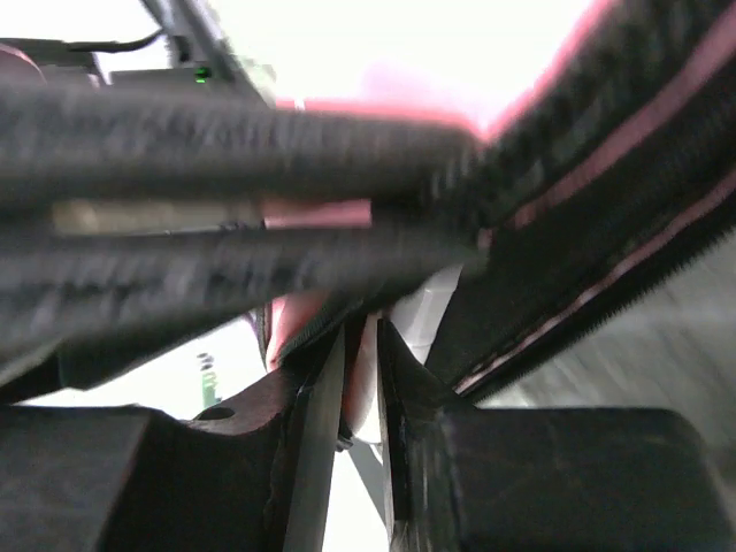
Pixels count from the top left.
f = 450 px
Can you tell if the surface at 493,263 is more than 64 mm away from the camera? Yes
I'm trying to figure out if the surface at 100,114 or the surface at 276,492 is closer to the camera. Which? The surface at 100,114
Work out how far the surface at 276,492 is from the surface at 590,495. 41 mm
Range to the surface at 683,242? 94 mm
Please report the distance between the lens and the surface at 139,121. 35 mm
